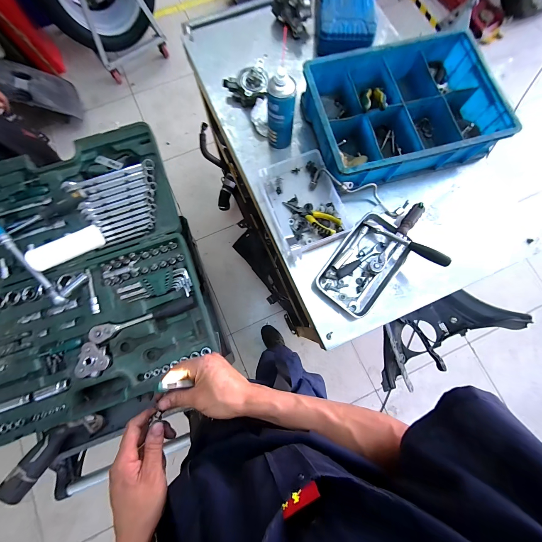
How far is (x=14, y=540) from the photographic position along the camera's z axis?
108.3 cm

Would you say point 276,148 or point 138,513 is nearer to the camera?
point 138,513

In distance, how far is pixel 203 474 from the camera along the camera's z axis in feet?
0.981

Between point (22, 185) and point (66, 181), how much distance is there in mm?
103

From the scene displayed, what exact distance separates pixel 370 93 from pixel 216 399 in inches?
29.63

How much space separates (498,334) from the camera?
1.429 metres

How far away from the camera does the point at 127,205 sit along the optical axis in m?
0.628

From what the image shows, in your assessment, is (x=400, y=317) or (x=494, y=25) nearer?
(x=400, y=317)

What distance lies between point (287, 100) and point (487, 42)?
2149 millimetres

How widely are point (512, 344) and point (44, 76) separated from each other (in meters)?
3.058

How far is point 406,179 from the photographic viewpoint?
641 mm

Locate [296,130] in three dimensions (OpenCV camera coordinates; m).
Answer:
(0.072, -0.388, 0.686)

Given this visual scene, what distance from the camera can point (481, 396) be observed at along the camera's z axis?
25.9 centimetres

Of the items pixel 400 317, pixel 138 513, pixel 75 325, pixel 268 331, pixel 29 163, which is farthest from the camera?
pixel 268 331

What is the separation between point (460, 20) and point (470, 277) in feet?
6.498

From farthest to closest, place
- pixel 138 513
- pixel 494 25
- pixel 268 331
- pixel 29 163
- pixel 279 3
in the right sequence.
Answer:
pixel 494 25
pixel 268 331
pixel 279 3
pixel 29 163
pixel 138 513

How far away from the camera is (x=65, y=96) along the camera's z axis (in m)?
1.447

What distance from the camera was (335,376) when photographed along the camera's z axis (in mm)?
1368

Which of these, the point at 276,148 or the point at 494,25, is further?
the point at 494,25

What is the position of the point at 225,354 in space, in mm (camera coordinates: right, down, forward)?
(-218, 405, 1203)

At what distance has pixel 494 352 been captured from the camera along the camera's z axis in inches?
56.47

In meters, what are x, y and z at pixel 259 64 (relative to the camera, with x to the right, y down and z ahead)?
(-0.029, -0.529, 0.635)

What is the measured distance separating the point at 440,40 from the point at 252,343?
4.323ft
